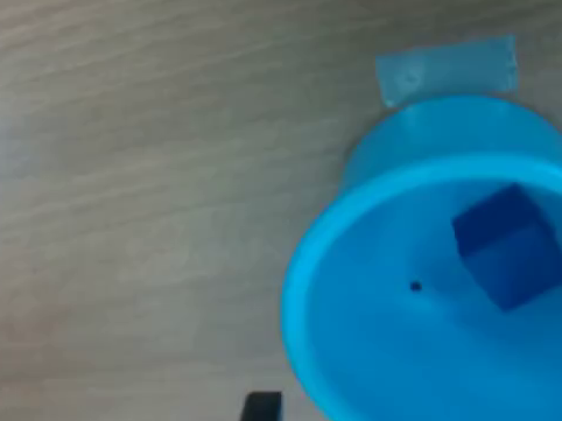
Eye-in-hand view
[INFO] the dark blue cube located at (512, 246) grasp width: 3.0 cm
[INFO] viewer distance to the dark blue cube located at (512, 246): 21.6 cm
